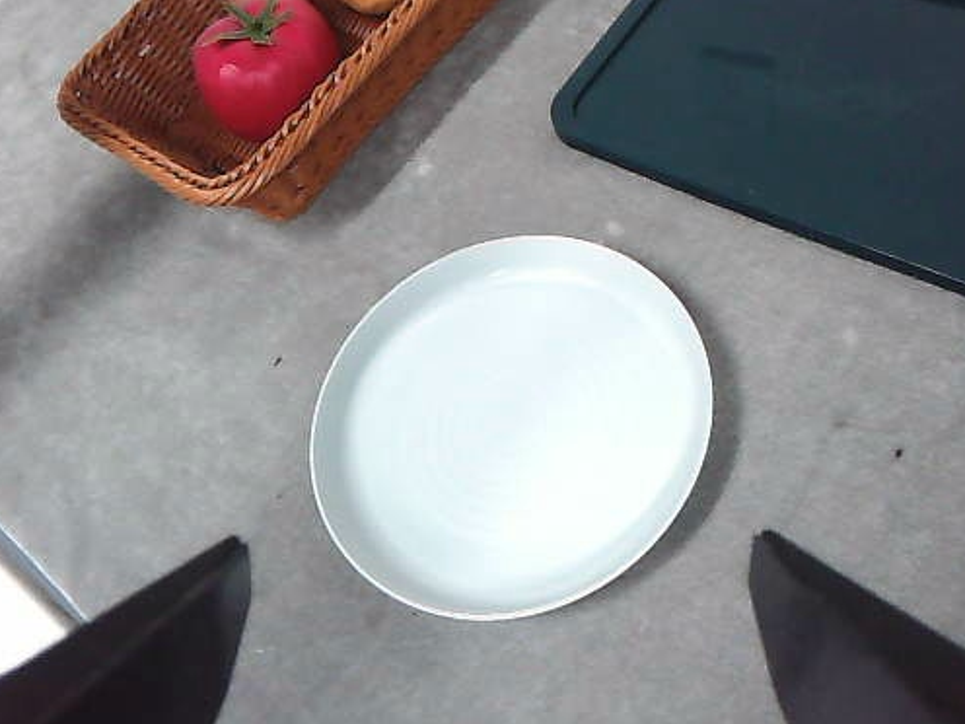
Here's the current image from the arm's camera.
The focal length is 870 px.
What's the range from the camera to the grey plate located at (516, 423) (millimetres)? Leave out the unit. 398
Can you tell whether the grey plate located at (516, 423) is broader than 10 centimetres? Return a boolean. true
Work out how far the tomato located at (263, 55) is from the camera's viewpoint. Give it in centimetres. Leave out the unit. 47.6
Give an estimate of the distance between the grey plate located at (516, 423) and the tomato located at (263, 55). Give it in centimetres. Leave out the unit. 24.8
